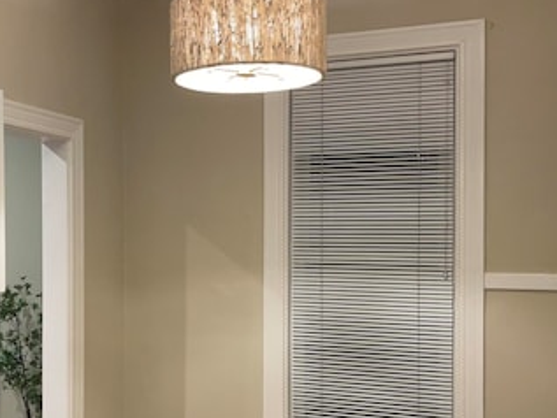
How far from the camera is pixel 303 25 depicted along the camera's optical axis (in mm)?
2377

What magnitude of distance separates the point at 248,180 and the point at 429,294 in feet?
3.32

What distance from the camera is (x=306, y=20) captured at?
2387 millimetres

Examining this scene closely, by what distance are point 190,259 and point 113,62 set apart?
108 centimetres

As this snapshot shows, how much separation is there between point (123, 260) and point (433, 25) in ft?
6.12

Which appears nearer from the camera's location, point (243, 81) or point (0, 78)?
point (243, 81)

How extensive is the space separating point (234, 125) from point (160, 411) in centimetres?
149

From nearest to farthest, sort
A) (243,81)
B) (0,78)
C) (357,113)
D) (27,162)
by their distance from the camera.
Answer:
(243,81) → (0,78) → (357,113) → (27,162)

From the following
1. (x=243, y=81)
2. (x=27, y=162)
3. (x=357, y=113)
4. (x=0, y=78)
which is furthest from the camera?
(x=27, y=162)

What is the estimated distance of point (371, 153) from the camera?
13.5ft

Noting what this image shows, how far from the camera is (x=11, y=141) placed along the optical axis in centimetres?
546

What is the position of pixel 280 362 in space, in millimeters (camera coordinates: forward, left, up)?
(4180, -8, -739)

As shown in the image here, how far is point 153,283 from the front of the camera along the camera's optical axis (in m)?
4.40

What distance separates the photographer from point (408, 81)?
407 cm

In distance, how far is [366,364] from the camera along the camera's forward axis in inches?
161

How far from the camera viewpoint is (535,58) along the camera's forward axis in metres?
3.88

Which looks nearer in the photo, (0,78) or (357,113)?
(0,78)

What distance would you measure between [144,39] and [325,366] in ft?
6.15

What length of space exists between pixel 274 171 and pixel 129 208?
81 centimetres

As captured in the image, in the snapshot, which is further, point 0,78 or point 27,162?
point 27,162

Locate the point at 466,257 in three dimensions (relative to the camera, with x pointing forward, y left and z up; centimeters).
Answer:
(392, -81, -22)

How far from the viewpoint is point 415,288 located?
13.2 feet

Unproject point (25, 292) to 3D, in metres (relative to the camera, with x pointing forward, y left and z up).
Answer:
(5.19, 1.55, -0.51)
